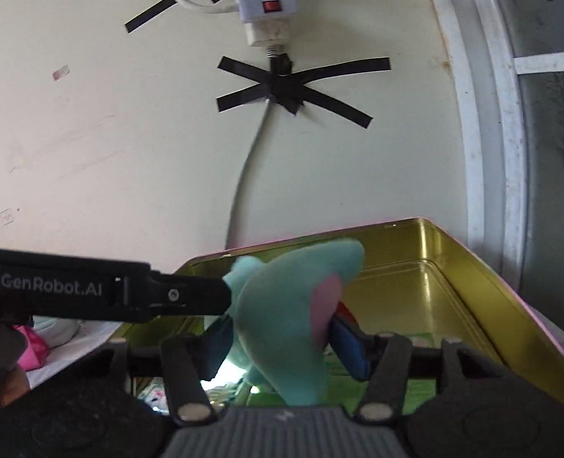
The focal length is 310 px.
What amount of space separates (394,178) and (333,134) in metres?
0.105

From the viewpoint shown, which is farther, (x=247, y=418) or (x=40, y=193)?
(x=40, y=193)

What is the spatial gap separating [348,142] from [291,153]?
7.5cm

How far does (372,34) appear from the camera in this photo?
1.134 ft

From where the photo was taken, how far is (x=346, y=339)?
110 millimetres

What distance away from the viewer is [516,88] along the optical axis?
0.287 metres

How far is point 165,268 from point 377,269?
0.291 m

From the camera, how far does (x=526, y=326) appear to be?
0.437 feet

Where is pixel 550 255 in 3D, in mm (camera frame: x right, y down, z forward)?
(373, 28, 306)

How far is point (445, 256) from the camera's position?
0.944 feet

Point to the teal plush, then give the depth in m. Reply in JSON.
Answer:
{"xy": [290, 316], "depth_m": 0.121}

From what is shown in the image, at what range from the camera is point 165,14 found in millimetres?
319

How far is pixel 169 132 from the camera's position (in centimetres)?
36.8

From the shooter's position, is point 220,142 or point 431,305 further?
point 220,142

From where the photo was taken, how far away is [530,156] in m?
0.310

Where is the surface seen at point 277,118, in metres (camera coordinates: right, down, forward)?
(-0.005, -0.140, 0.372)

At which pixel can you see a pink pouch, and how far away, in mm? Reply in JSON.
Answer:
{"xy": [32, 345], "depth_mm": 296}

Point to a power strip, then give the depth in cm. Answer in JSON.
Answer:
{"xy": [269, 11], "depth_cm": 27.5}

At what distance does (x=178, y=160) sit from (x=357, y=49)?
279 mm

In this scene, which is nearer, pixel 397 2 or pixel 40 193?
pixel 397 2
